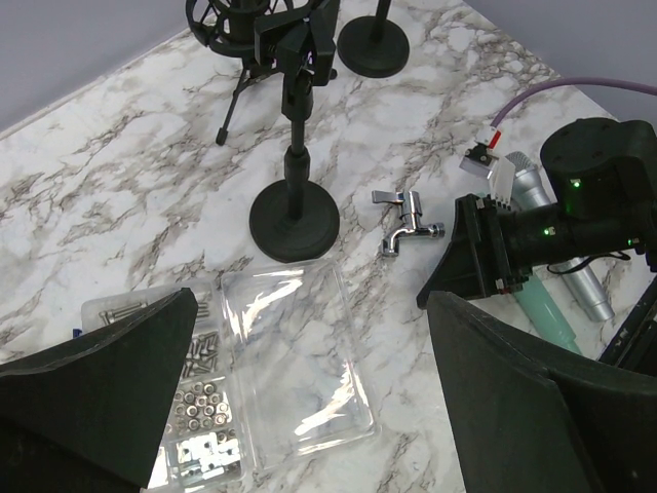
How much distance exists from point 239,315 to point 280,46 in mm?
299

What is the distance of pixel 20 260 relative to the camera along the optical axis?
44.8 centimetres

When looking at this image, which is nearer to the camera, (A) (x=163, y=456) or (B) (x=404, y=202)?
(A) (x=163, y=456)

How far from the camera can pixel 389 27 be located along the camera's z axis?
1.979ft

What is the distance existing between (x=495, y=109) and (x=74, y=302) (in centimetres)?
61.0

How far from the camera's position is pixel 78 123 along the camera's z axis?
514 millimetres

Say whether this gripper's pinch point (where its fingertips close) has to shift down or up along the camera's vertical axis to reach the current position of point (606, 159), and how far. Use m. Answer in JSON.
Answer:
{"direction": "up", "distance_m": 0.084}

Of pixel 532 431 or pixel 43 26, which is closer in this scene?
pixel 532 431

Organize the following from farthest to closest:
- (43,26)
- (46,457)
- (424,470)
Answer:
(43,26) > (424,470) > (46,457)

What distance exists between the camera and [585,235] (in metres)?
0.340

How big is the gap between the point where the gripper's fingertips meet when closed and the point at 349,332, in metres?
0.319

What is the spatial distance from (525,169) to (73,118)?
0.584 m

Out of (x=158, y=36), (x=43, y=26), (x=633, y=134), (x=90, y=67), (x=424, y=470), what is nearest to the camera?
(x=633, y=134)

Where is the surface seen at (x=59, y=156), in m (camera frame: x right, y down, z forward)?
(-0.339, -0.118, 0.496)

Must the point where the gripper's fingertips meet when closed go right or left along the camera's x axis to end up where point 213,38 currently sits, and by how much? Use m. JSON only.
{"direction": "left", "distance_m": 0.096}

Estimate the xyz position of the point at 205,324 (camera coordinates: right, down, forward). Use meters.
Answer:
(-0.138, 0.080, 0.440)

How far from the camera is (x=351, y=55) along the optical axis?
0.583 meters

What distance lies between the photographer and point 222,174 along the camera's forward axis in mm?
510

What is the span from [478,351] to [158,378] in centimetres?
9.0

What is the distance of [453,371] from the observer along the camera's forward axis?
120 mm

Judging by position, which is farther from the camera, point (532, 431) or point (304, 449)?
point (304, 449)

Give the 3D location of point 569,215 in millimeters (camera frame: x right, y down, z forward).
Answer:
(202, -31, 338)

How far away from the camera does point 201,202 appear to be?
0.494m

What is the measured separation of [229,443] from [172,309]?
32.9 centimetres

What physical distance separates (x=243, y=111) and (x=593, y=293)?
0.502 meters

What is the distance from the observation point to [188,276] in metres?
0.461

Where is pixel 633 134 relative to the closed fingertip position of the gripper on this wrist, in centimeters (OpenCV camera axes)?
(22.1, -10.2, 13.3)
